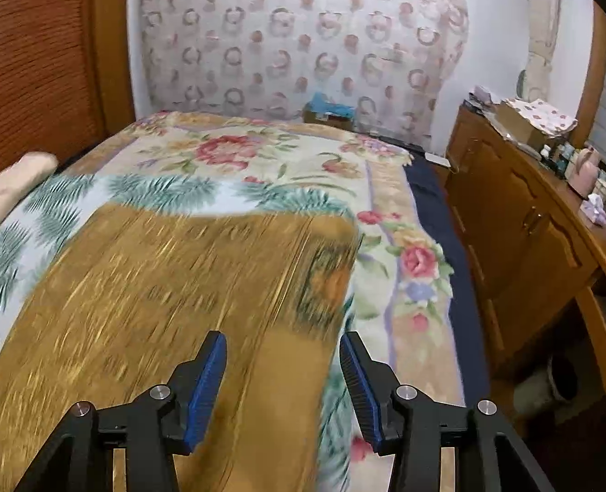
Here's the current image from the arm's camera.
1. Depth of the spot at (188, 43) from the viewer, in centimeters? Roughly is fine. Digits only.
147
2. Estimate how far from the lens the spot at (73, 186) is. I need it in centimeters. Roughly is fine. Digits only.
25
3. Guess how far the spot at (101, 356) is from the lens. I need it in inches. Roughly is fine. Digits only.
5
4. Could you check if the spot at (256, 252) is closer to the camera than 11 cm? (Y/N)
N.
